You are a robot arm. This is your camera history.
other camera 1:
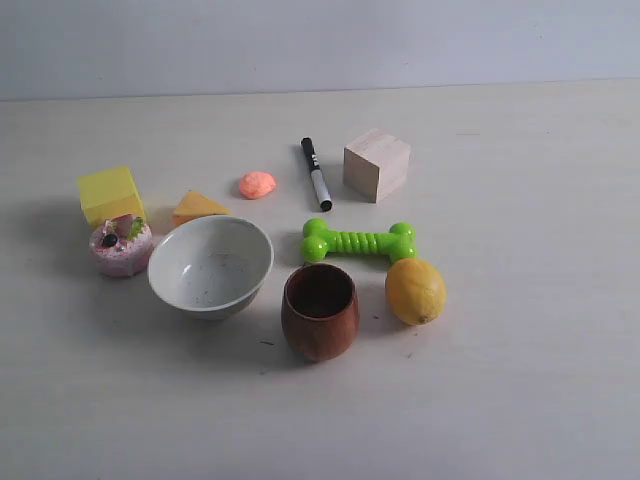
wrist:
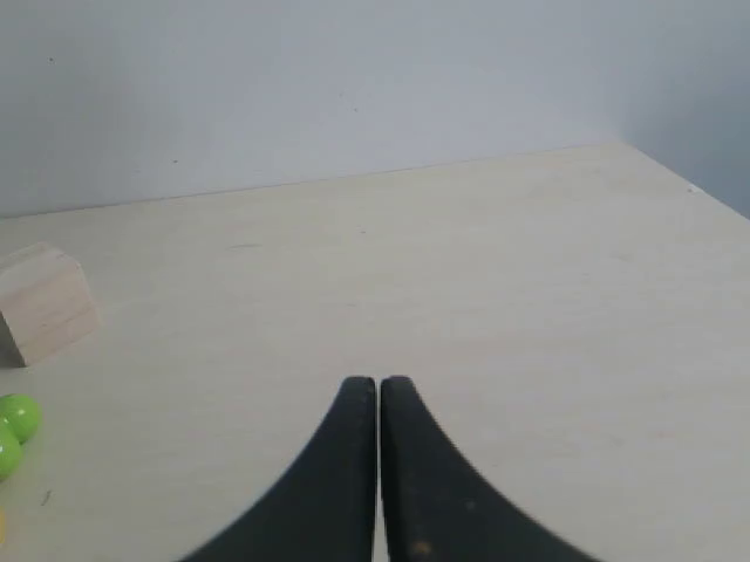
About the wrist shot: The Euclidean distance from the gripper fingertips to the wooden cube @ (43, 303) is 39.1 centimeters.
